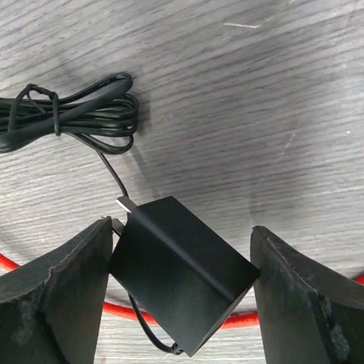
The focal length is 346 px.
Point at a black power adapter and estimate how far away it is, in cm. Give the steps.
Location: (181, 274)
Edge pixels: (124, 227), (227, 316)
Size in the image = √((227 - 124)² + (316 - 227)²) = 136 px
Actual size ≈ 4.7 cm
Depth = focal length × actual size / size in the image = 346 × 4.7 / 136 = 12.0 cm
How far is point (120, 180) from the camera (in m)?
0.163
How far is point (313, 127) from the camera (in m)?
0.130
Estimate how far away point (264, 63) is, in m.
0.123
